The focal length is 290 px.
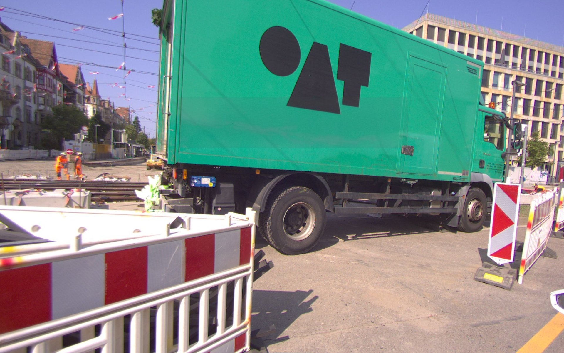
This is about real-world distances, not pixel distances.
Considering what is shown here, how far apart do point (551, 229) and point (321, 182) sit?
19.6ft

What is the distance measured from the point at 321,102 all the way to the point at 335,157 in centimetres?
87

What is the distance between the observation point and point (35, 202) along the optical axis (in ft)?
20.4

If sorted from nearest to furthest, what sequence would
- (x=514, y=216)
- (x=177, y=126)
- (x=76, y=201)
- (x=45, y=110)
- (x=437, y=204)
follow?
(x=177, y=126), (x=514, y=216), (x=437, y=204), (x=76, y=201), (x=45, y=110)

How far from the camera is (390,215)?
284 inches

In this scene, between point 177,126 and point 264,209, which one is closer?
point 177,126

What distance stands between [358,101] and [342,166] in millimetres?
1104

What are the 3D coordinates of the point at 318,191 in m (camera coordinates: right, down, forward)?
(0.57, 0.21, 4.70)

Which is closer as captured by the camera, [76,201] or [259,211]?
[259,211]

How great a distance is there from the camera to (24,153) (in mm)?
33689

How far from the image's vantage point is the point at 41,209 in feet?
20.3

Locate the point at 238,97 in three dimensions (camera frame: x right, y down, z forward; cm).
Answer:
(-61, -104, 386)

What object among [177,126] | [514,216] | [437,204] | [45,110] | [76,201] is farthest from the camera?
[45,110]

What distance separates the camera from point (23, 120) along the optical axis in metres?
50.3

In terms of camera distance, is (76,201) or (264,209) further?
(76,201)

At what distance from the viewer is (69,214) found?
5.78 m

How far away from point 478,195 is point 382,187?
1.47m

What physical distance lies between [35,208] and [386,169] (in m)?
7.22

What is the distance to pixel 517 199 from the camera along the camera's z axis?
4.09 meters

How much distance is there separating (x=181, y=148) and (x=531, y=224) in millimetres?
4907

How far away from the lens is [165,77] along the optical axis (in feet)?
11.3

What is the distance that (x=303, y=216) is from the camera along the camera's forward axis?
15.8 feet

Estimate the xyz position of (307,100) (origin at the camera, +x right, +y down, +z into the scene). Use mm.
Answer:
(359, -1128, 4360)
